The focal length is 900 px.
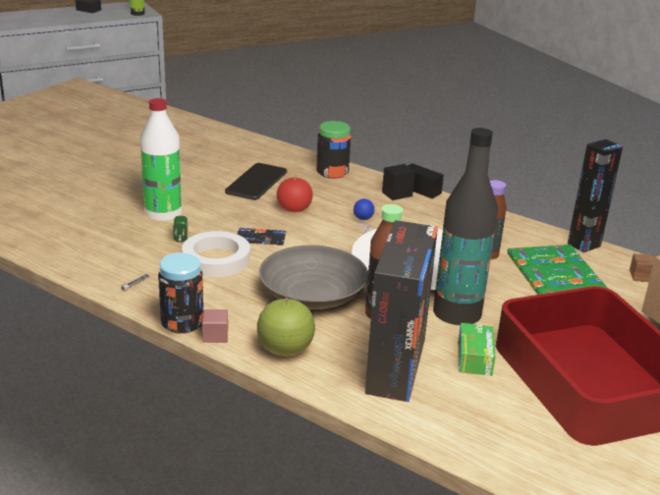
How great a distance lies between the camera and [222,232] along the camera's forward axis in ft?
5.09

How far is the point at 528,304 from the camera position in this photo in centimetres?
132.9

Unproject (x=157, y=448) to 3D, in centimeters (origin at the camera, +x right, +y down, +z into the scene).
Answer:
(-39.8, 46.3, 207.4)

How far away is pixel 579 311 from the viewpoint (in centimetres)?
137.1

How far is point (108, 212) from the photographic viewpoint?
5.410ft

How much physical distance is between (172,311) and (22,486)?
891 millimetres

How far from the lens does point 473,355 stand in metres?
1.26

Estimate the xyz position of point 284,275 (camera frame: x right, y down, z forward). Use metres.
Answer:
(-0.074, 0.045, 1.462)

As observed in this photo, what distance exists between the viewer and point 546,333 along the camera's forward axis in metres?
1.37

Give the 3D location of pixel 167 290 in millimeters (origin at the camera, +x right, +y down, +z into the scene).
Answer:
(-233, 61, 1286)

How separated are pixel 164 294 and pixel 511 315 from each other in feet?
1.62

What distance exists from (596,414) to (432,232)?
0.32m

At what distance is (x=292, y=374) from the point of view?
4.111 ft

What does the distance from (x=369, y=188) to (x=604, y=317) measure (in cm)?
58.1

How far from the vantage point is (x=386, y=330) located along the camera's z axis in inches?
45.85

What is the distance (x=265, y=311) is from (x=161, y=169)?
441 millimetres

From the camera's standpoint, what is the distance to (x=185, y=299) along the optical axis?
1291 millimetres

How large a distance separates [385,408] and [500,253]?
0.48 m
